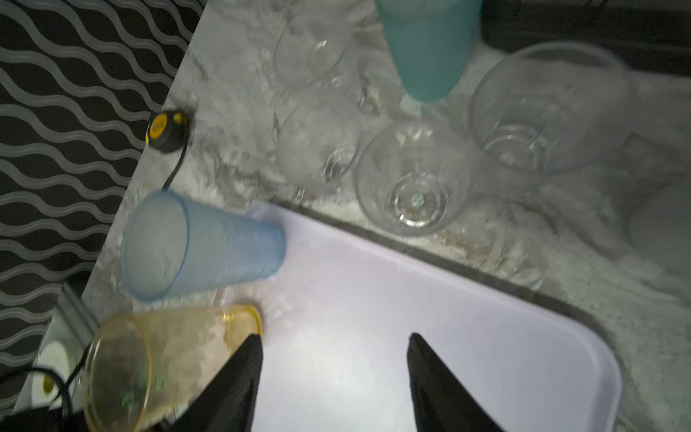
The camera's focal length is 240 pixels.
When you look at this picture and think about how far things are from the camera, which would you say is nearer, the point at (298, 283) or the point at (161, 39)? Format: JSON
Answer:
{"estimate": "point at (298, 283)"}
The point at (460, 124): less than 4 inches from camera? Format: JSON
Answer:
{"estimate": false}
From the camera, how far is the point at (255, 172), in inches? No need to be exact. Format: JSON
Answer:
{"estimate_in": 14}
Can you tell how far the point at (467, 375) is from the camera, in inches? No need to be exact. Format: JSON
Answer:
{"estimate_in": 8}
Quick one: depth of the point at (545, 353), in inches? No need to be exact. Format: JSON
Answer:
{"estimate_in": 8}
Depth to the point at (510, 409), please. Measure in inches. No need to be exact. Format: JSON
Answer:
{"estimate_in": 8}
